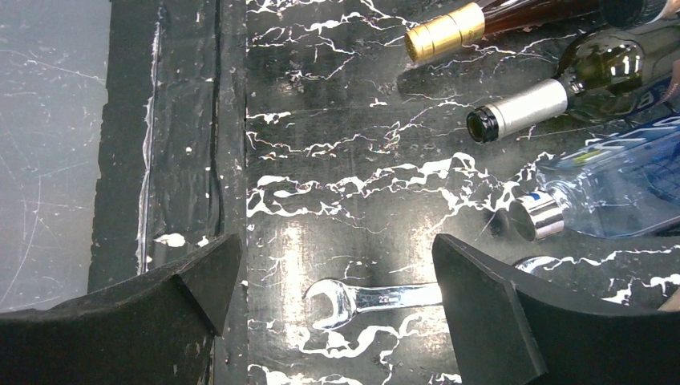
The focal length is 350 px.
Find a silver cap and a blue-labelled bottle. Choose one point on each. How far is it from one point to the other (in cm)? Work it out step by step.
Silver cap: pixel (536, 218), depth ≈ 24.3 cm
Blue-labelled bottle: pixel (605, 196), depth ≈ 22.9 cm
Difference in the image plane ≈ 4.2 cm
Depth difference = 24.3 − 22.9 = 1.4 cm
Total distance = √(difference in the image plane² + depth difference²) = √(4.2² + 1.4²) = 4.4 cm
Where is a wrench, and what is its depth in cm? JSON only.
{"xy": [355, 300], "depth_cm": 30.5}
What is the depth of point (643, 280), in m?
0.29
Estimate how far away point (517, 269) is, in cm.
9.8
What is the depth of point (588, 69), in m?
0.26
